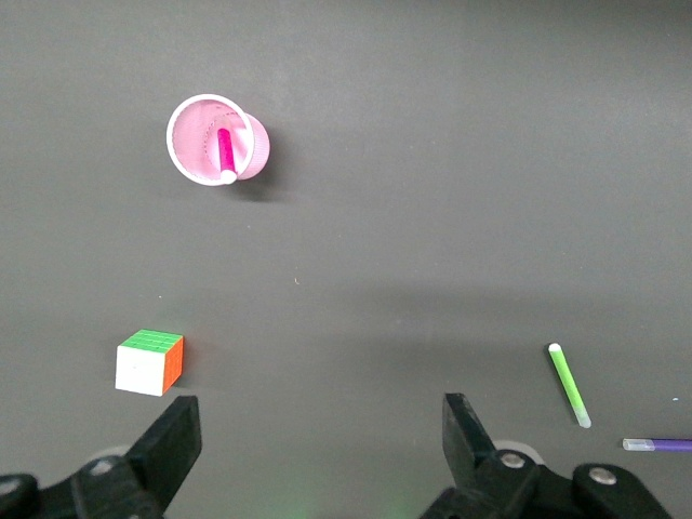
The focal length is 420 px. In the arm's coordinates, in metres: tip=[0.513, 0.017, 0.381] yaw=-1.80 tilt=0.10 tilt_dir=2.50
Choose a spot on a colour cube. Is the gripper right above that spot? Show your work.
Colour cube: pixel (149, 357)
Where the gripper would land: (353, 258)
Error right in the image ≈ -0.255 m
Error up in the image ≈ -0.114 m
Image right, in the arm's axes = (cos(yaw), sin(yaw)) = (cos(-1.80), sin(-1.80)) = (-0.227, -0.974)
Image up, in the arm's axes = (-sin(yaw), cos(yaw)) = (0.974, -0.227)
Move = error right × image right + error up × image up = -0.255 × (-0.227, -0.974) + (-0.114) × (0.974, -0.227) = (-0.053, 0.274) m
Target = tip + move = (0.513, 0.017) + (-0.053, 0.274) = (0.460, 0.291) m
Distance to move = √((-0.053)² + 0.274²) = 0.279 m
Lined up (within 0.02 m)? 0.279 ≥ 0.02, so no
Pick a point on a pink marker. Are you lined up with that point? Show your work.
Pink marker: pixel (229, 175)
Where the gripper would land: (353, 258)
Error right in the image ≈ -0.119 m
Error up in the image ≈ 0.104 m
Image right, in the arm's axes = (cos(yaw), sin(yaw)) = (cos(-1.80), sin(-1.80)) = (-0.227, -0.974)
Image up, in the arm's axes = (-sin(yaw), cos(yaw)) = (0.974, -0.227)
Move = error right × image right + error up × image up = -0.119 × (-0.227, -0.974) + 0.104 × (0.974, -0.227) = (0.128, 0.092) m
Target = tip + move = (0.513, 0.017) + (0.128, 0.092) = (0.641, 0.109) m
Distance to move = √(0.128² + 0.092²) = 0.158 m
Lined up (within 0.02 m)? 0.158 ≥ 0.02, so no
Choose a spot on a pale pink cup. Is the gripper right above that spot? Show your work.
Pale pink cup: pixel (196, 121)
Where the gripper would land: (353, 258)
Error right in the image ≈ -0.169 m
Error up in the image ≈ 0.165 m
Image right, in the arm's axes = (cos(yaw), sin(yaw)) = (cos(-1.80), sin(-1.80)) = (-0.227, -0.974)
Image up, in the arm's axes = (-sin(yaw), cos(yaw)) = (0.974, -0.227)
Move = error right × image right + error up × image up = -0.169 × (-0.227, -0.974) + 0.165 × (0.974, -0.227) = (0.199, 0.127) m
Target = tip + move = (0.513, 0.017) + (0.199, 0.127) = (0.712, 0.144) m
Distance to move = √(0.199² + 0.127²) = 0.236 m
Lined up (within 0.02 m)? 0.236 ≥ 0.02, so no
